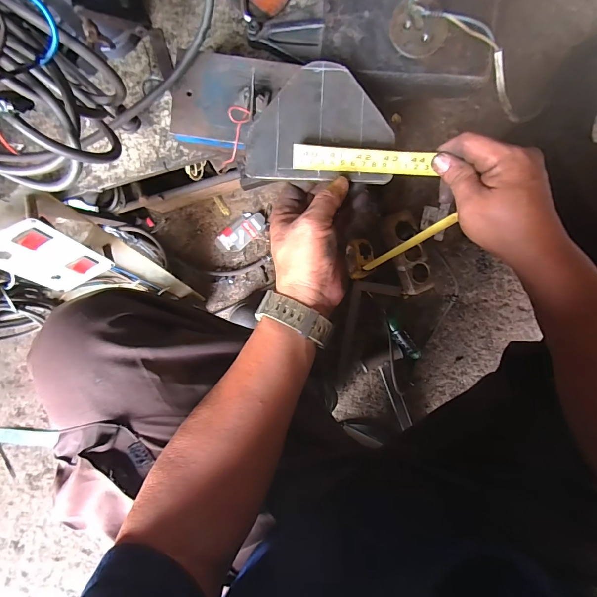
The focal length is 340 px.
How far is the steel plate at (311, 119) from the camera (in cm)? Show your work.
Edges: (246, 140), (395, 140)
Actual size ≈ 14.3 cm
Apparent size = 395 − 246 = 149 px
Distance = focal length × actual size ÷ apparent size = 340 × 14.3 ÷ 149 = 32.6 cm
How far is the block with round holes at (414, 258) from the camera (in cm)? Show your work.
Edges: (394, 213), (420, 293)
Actual size ≈ 17.0 cm
Apparent size = √((420 − 394)² + (293 − 213)²) = 84 px
Distance = focal length × actual size ÷ apparent size = 340 × 17.0 ÷ 84 = 68.8 cm
